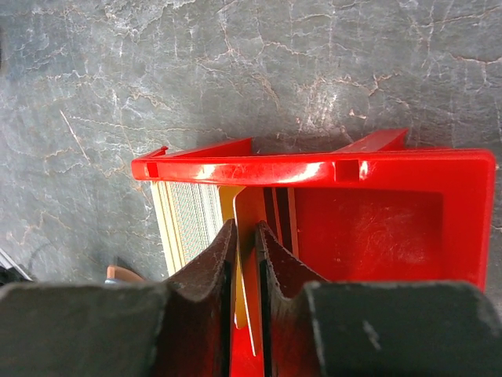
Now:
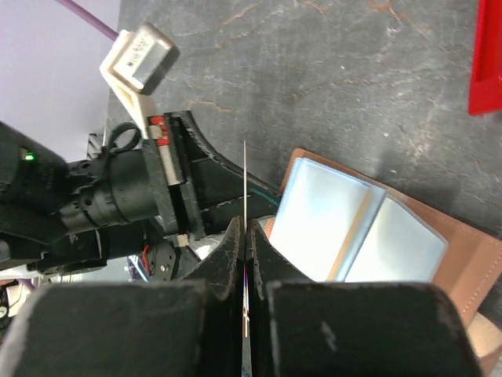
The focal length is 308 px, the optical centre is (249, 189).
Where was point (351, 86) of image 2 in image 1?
[137, 237]
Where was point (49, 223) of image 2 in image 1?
moved
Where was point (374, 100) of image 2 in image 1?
[151, 250]
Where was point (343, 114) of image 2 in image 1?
[137, 254]
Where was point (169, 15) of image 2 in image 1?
[0, 128]
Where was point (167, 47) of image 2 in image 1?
moved
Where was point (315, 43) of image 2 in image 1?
[109, 198]
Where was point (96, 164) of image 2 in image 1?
moved
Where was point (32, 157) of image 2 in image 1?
moved
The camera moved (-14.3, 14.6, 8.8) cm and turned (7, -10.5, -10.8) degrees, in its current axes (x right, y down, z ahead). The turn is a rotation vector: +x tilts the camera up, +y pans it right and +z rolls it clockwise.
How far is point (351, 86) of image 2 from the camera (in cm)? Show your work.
In image 1: (137, 237)
Lens distortion: small
Without the rotation = (137, 237) rotated by (-7, 10.5, 10.8) degrees = (185, 257)
Shift in y = 257 - 86 = 171 px
Pixels from centre = 257 - 189 = 68 px
Depth = (focal length * move down - pixels from centre * move ahead) / shift = (308 * 14.6 - 68 * 8.8) / 171 = (4496.8 - 598.4) / 171 = 3898.4 / 171 = 22.8 cm
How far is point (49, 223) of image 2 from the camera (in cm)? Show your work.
In image 1: it moved, so can't triangulate
Depth ~ 21.0 cm
